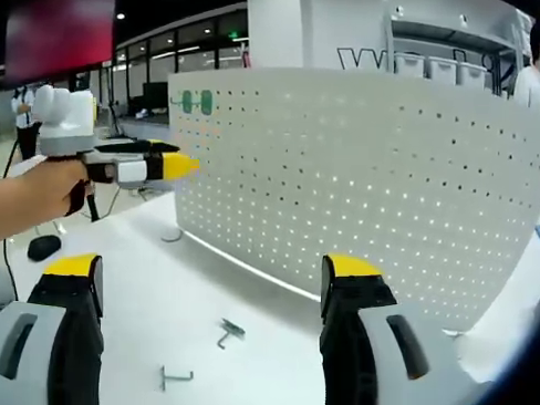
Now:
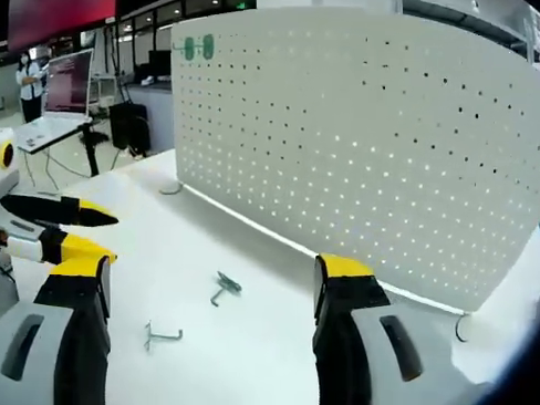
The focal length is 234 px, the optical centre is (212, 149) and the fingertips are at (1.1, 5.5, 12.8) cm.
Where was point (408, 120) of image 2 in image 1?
[403, 157]
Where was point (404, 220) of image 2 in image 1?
[401, 249]
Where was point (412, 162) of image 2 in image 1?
[407, 196]
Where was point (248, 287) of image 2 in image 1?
[252, 331]
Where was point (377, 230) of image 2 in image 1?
[375, 261]
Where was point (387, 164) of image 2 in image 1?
[384, 200]
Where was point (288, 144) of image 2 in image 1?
[287, 185]
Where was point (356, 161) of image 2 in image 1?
[353, 199]
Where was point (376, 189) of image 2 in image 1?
[373, 224]
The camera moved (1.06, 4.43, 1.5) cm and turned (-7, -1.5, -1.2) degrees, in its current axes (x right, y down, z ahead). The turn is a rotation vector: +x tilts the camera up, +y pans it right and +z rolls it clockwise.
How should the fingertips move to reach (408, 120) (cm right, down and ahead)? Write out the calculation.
In image 1: (403, 157)
Lens distortion: too large to triangulate
Depth ≈ 19.3 cm
Right of the camera ≈ 22.2 cm
Down from the camera ≈ -3.4 cm
From the fingertips = (right, down, depth) - fingertips = (22.2, -3.4, 19.3) - (1.1, 5.5, 12.8) = (21.1, -8.9, 6.5) cm
Would the fingertips close on that exact spot? no
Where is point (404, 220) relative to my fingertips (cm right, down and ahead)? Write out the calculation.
In image 1: (401, 249)
Lens distortion: too large to triangulate
Depth ≈ 21.6 cm
Right of the camera ≈ 24.9 cm
Down from the camera ≈ 9.2 cm
From the fingertips = (right, down, depth) - fingertips = (24.9, 9.2, 21.6) - (1.1, 5.5, 12.8) = (23.8, 3.7, 8.8) cm
Would the fingertips close on that exact spot? no
